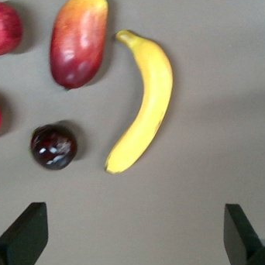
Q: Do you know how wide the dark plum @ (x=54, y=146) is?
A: 0.060 metres
